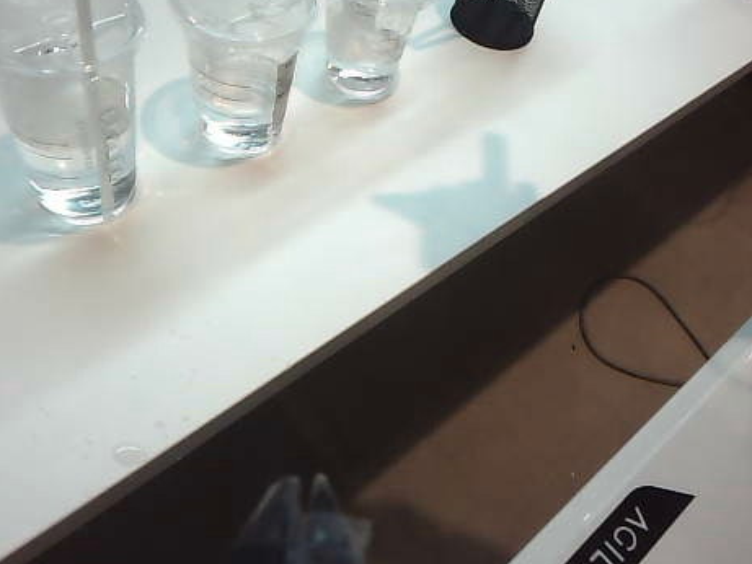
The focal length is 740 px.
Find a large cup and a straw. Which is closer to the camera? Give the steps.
Large cup: pixel (15, 23), depth ≈ 40.5 cm
Straw: pixel (95, 139), depth ≈ 44.8 cm
Depths: 40.5 < 44.8
Closer to the camera: large cup
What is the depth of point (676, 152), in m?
1.731
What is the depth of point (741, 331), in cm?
55.5
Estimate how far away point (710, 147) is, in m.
1.763
